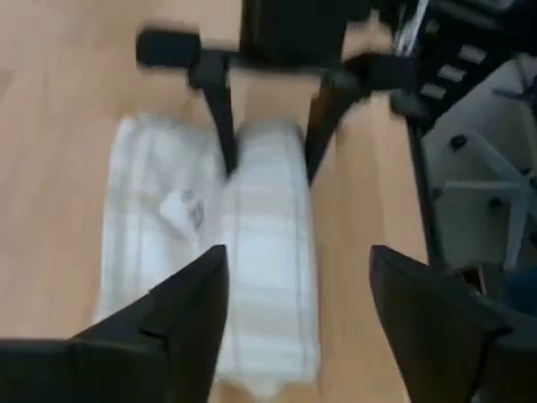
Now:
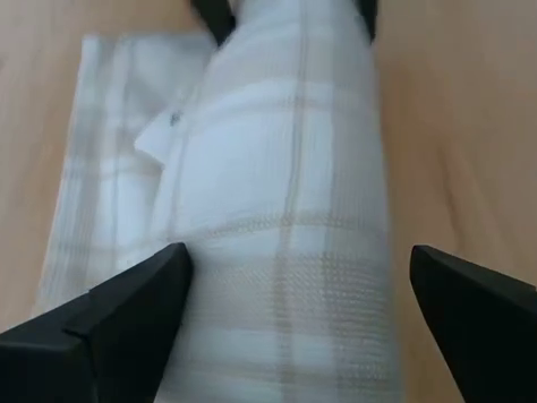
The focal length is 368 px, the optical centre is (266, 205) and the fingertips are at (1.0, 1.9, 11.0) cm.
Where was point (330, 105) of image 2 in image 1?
[307, 239]
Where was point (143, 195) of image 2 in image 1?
[163, 249]
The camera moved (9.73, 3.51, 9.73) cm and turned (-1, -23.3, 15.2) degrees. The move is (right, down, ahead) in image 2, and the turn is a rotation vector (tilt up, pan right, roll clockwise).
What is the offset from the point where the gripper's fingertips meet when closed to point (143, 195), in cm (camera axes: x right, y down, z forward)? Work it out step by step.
Same point in image 1: (163, 249)
Lens distortion: small
Without the rotation = (163, 249) rotated by (1, 23.3, -15.2) degrees = (328, 247)
Disparity in x = 328 - 143 = 185 px
Pixels from centre = 328 - 266 = 62 px
Depth = (focal length · move right - pixels from centre · move ahead) / disparity = (368 · 9.73 - 62 · 9.73) / 185 = (3580.64 - 603.26) / 185 = 2977.38 / 185 = 16.1 cm
Right of the camera = (x - centre x) · depth / focal length = (143 - 266) · 16.1 / 368 = -5.4 cm
Down from the camera = (y - centre y) · depth / focal length = (195 - 205) · 16.1 / 368 = -0.4 cm
Offset = (right, down, depth) - fingertips = (-5.4, -0.4, 16.1) - (1.0, 1.9, 11.0) = (-6.4, -2.3, 5.1) cm
Between the fingers? no
